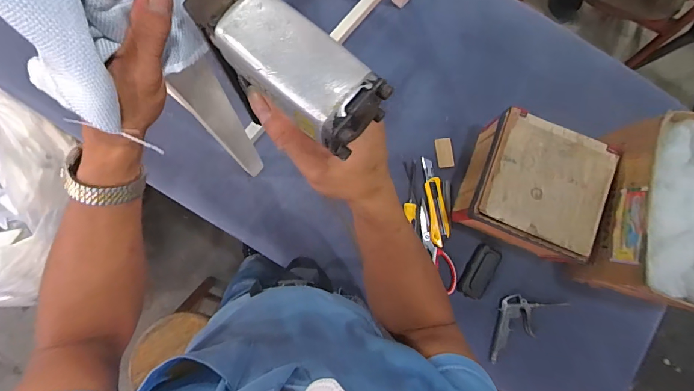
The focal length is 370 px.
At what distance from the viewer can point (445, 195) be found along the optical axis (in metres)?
0.761

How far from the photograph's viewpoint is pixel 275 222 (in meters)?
0.739

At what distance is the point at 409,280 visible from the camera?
367 millimetres

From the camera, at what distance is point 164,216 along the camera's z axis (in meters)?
1.427

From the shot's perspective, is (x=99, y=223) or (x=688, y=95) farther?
(x=688, y=95)

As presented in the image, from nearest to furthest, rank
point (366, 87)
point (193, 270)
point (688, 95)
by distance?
1. point (366, 87)
2. point (193, 270)
3. point (688, 95)

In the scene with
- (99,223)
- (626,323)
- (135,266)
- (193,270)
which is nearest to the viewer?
(99,223)

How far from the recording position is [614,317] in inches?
27.66

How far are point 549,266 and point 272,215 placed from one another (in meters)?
0.568

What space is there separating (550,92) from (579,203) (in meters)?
0.270

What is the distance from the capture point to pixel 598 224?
2.149 feet

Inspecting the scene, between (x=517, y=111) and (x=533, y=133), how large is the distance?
1.92 inches

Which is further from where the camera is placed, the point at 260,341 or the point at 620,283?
the point at 620,283

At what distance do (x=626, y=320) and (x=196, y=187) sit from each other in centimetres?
87.0

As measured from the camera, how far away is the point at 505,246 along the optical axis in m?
0.746

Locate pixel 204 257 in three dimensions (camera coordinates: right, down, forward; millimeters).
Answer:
(-569, 249, 1477)

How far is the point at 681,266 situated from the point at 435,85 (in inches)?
21.00

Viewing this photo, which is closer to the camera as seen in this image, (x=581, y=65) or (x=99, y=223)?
(x=99, y=223)

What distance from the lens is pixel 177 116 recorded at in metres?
0.711

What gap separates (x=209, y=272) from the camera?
4.887ft

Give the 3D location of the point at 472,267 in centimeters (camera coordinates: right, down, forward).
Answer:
(25.1, 14.4, 73.7)

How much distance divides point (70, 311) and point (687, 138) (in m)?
0.874

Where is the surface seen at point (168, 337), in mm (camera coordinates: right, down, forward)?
(-490, 388, 1012)
